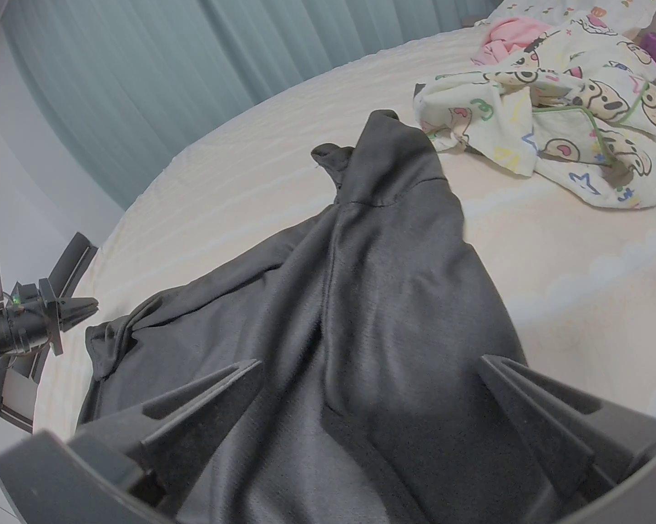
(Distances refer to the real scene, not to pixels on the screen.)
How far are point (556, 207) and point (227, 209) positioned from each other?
1.166 ft

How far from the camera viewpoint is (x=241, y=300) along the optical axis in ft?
0.59

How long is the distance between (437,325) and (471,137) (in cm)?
14.8

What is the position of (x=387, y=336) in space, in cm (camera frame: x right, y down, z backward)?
(2.9, 3.8, -11.4)

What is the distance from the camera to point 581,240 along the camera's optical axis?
0.09 metres

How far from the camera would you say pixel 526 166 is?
123mm

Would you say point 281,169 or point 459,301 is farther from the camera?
point 281,169

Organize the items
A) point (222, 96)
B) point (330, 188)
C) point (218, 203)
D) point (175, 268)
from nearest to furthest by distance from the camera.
point (330, 188)
point (175, 268)
point (218, 203)
point (222, 96)

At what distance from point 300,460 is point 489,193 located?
200 mm

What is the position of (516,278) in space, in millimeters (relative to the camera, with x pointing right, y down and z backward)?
(100, 11, -103)

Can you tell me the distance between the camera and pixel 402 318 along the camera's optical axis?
11.5 centimetres

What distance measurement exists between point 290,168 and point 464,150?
21.5cm

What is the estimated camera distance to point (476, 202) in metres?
0.14

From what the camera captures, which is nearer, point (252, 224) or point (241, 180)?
point (252, 224)

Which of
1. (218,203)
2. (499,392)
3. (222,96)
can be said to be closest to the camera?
(499,392)

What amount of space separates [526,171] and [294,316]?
18.9 cm

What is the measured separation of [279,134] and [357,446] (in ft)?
1.62

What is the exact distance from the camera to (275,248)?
193 millimetres

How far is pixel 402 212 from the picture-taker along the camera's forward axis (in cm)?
15.3

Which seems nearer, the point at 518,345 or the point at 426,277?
the point at 518,345

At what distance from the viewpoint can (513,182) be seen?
133 millimetres

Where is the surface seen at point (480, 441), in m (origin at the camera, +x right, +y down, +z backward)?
(0.058, 0.074, -0.069)

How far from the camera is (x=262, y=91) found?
1.17 meters
